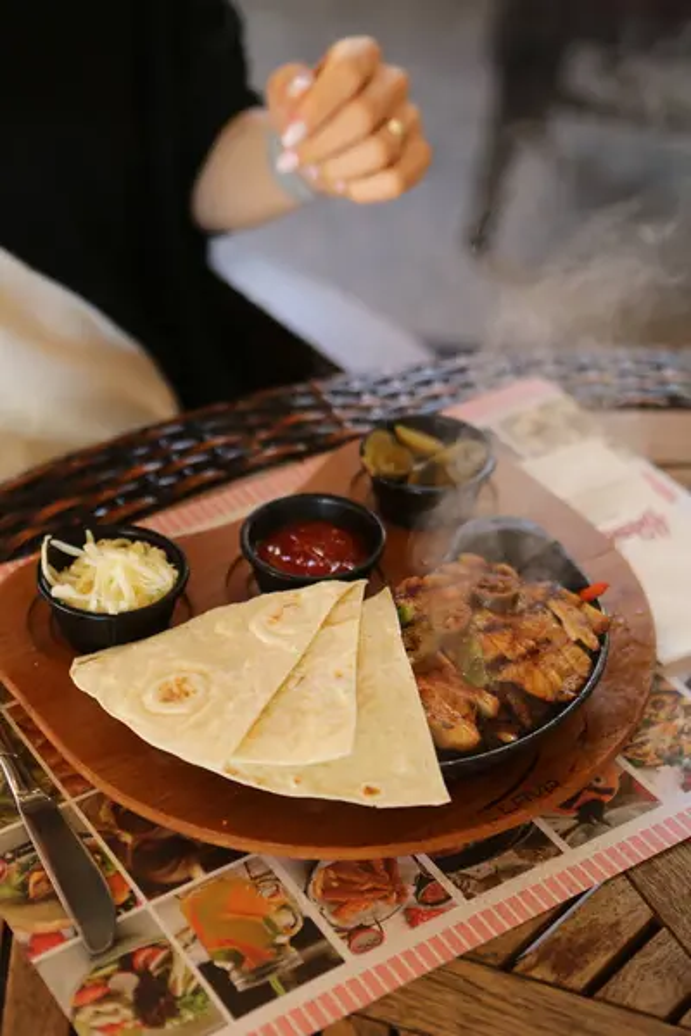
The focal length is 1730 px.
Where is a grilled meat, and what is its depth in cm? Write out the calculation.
Pixel: (494, 650)
Edges: (405, 641), (591, 658)
Size in the image = sqrt((591 - 405)^2 + (658 - 641)^2) = 187 px
Physical size ≈ 9.0 cm
Distance from the camera = focal length * physical size / size in the image = 1730 * 9.0 / 187 = 83.3 cm
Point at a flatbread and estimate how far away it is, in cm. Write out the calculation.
Pixel: (209, 672)
Edges: (113, 713), (348, 589)
Size in the image = sqrt((348 - 113)^2 + (713 - 589)^2) = 266 px
Physical size ≈ 12.3 cm
Distance from the camera = focal length * physical size / size in the image = 1730 * 12.3 / 266 = 80.0 cm
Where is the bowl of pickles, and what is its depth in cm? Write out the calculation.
Pixel: (427, 468)
Edges: (363, 467), (493, 470)
Size in the image = sqrt((493 - 363)^2 + (470 - 467)^2) = 130 px
Physical size ≈ 7.2 cm
Distance from the camera = focal length * physical size / size in the image = 1730 * 7.2 / 130 = 95.8 cm
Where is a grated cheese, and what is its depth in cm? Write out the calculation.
Pixel: (109, 574)
Edges: (42, 570), (177, 577)
Size in the image = sqrt((177 - 42)^2 + (577 - 570)^2) = 135 px
Physical size ≈ 6.6 cm
Distance from the camera = focal length * physical size / size in the image = 1730 * 6.6 / 135 = 84.6 cm
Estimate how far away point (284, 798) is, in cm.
77.2
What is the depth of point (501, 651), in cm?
82.2
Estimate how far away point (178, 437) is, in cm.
102.5
